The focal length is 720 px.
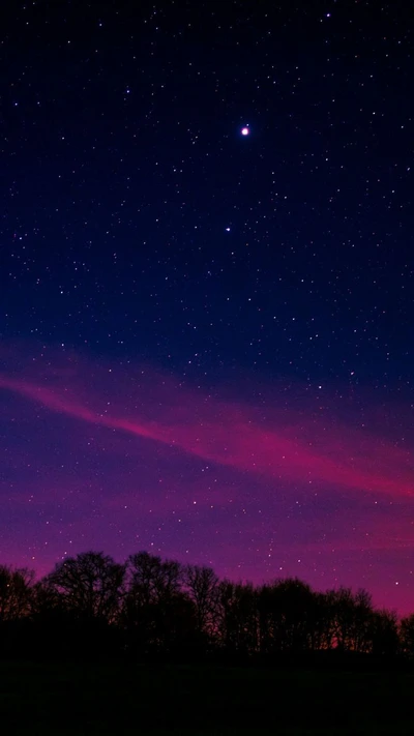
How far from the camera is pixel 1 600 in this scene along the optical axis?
64.6m

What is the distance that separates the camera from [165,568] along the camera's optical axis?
65688 millimetres

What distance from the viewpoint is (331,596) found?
7100 cm

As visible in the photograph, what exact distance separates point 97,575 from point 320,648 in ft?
75.2

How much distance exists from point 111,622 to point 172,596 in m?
7.21

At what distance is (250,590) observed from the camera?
71812mm

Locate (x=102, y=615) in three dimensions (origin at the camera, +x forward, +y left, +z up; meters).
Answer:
(59.22, 8.57, -20.39)

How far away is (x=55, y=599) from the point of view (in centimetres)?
5853

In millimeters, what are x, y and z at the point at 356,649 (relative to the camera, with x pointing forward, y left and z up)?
(69562, -14481, -27258)

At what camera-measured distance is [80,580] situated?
196 feet

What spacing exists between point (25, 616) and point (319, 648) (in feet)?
90.1

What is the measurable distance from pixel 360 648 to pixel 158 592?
2111 cm

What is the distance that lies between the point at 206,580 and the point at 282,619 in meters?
8.09

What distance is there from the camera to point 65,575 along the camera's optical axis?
5947 cm

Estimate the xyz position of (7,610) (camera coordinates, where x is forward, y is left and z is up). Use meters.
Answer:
(63.75, 17.68, -21.49)

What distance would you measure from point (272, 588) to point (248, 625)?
4931mm

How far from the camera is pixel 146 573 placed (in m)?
64.0

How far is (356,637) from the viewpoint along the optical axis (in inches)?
2746
